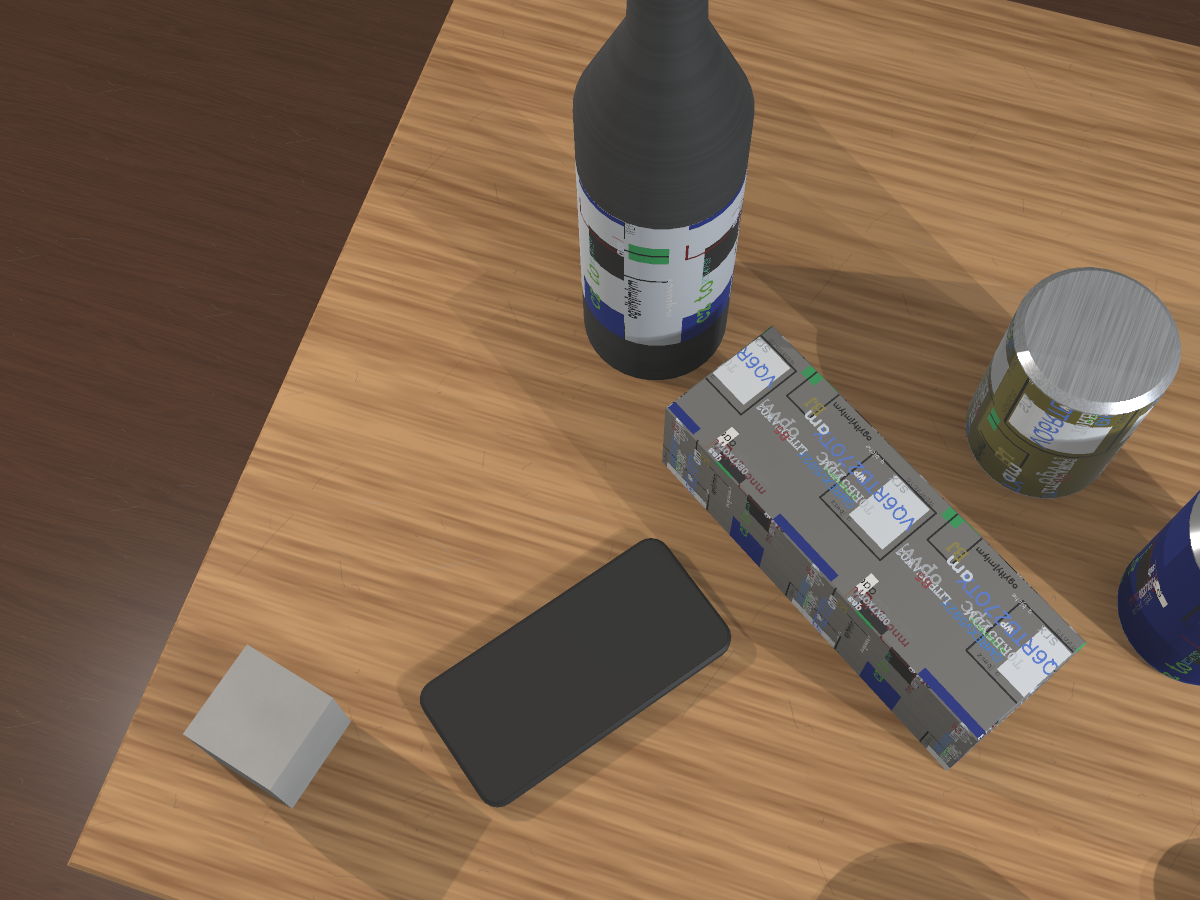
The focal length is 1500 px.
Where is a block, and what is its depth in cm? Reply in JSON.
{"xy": [268, 726], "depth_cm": 66.6}
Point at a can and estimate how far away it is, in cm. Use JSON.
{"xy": [1071, 381], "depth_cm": 65.7}
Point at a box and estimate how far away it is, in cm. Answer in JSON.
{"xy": [864, 547], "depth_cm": 67.4}
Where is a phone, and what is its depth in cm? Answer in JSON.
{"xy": [574, 671], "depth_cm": 71.4}
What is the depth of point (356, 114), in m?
1.594
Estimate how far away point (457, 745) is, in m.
0.701
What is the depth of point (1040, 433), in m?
0.688
